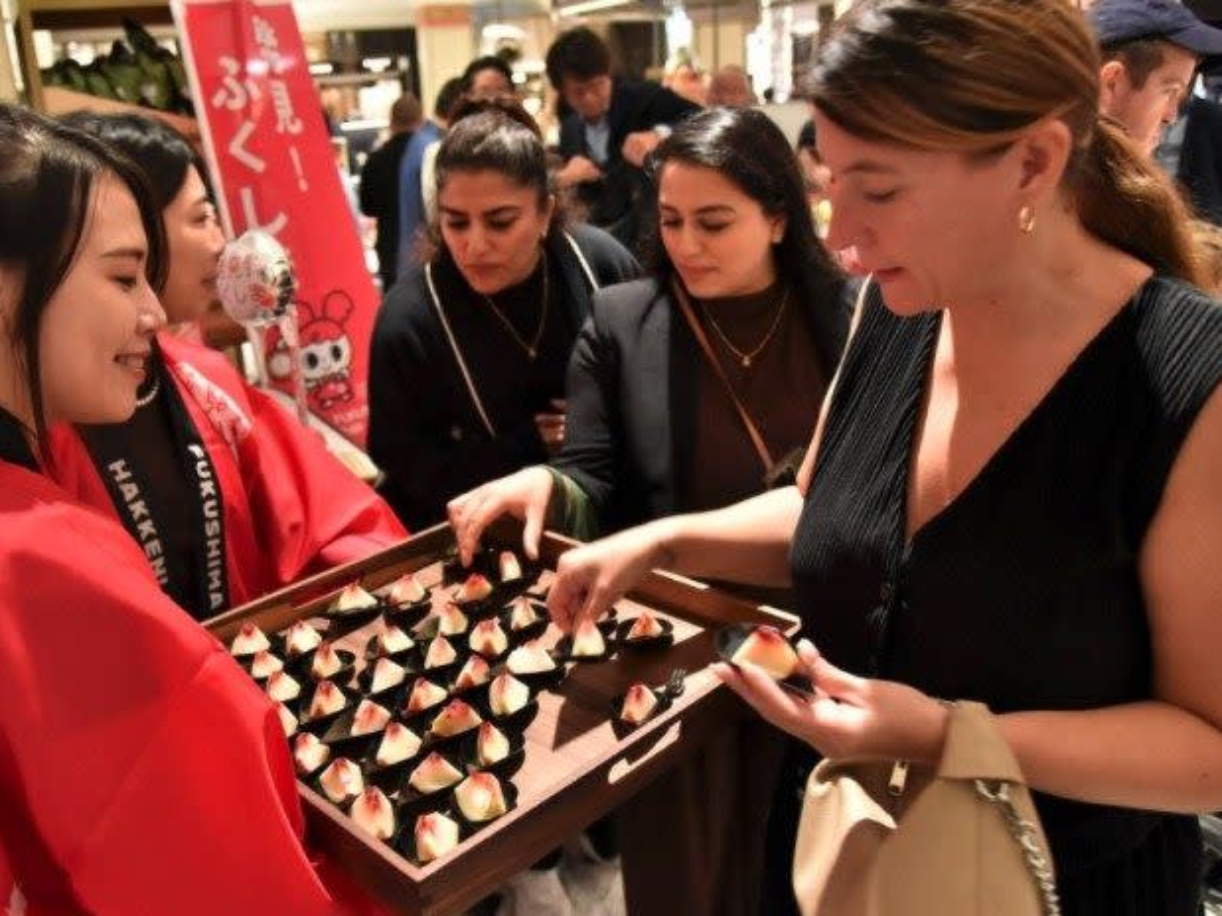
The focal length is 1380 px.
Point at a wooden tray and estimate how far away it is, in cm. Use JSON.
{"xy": [555, 735], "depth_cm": 139.0}
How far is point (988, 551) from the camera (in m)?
1.15
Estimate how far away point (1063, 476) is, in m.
1.12
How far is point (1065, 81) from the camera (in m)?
1.10
